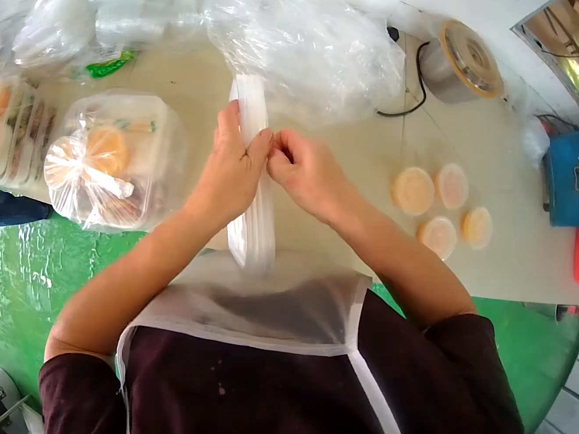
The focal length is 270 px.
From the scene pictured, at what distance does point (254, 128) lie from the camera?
262 millimetres

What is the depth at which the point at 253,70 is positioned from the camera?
361mm

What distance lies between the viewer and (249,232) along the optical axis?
26.2cm

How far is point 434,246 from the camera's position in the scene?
0.492m

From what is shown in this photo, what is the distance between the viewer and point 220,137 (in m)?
0.238

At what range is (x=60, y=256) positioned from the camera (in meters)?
1.205

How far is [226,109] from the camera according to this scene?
0.250 meters

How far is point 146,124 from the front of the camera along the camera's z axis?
1.206 feet

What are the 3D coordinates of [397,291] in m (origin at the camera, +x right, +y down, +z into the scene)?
(0.122, 0.082, 0.275)

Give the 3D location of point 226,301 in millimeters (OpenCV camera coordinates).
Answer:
(-50, 69, 206)

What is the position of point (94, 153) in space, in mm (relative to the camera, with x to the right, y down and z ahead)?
(-297, -100, 326)

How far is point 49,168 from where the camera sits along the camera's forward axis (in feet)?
1.063

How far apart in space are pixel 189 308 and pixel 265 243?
10.6 centimetres
